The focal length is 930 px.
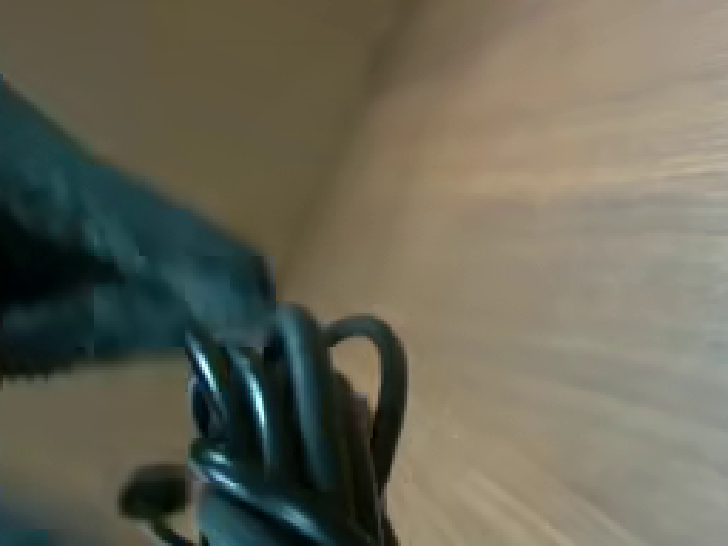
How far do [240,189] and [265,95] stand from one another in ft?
0.31

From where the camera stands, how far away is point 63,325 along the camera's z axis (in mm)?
157

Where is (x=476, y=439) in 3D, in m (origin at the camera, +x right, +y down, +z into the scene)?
(0.051, 0.076, 0.419)

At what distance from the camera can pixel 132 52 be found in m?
0.87

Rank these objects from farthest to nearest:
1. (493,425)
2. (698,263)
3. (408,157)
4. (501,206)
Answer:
(408,157), (501,206), (493,425), (698,263)

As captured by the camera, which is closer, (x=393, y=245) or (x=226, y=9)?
(x=393, y=245)

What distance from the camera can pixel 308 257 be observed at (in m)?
0.84

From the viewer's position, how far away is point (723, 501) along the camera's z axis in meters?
0.27

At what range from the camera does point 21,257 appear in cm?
15.6

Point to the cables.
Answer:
[302,516]

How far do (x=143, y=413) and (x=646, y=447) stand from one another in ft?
2.17

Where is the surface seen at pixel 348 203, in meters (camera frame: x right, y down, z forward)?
(-0.013, -0.059, 0.792)

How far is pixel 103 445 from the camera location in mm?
881

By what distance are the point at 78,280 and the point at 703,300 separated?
22.8 cm

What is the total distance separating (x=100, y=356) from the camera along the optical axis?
154 mm

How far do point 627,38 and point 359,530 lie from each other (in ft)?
1.35

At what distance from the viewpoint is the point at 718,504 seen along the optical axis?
0.878 ft

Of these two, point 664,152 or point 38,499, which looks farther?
point 38,499
